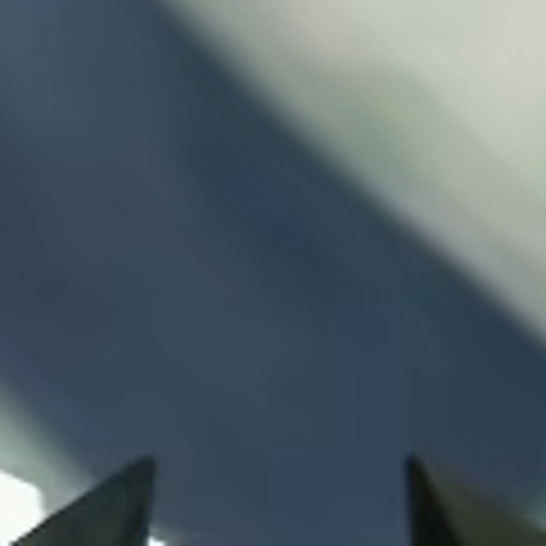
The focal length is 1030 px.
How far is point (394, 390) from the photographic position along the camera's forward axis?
37.4 cm

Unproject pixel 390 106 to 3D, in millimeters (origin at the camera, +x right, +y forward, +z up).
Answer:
(40, 353, 57)

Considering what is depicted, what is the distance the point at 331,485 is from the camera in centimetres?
39.5

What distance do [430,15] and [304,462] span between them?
0.17 meters

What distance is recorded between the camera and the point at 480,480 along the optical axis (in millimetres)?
366

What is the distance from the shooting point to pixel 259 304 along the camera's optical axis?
0.39m

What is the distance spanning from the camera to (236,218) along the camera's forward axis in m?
0.39

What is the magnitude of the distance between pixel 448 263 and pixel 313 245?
52mm

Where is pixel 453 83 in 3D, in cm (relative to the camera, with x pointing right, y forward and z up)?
(5.9, 34.1, 6.2)

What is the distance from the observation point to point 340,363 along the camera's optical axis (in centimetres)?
38.2

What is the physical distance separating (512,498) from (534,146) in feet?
0.40

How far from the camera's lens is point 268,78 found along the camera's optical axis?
373 millimetres

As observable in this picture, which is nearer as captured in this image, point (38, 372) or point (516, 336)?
point (516, 336)

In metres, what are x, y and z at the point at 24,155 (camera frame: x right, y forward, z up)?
(-0.104, 0.433, 0.049)

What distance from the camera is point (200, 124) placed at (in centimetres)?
39.0

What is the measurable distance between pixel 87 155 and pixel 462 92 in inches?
6.20

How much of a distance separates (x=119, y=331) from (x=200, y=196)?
7.2 centimetres

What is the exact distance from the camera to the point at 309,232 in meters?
0.38

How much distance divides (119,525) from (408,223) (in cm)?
21.6
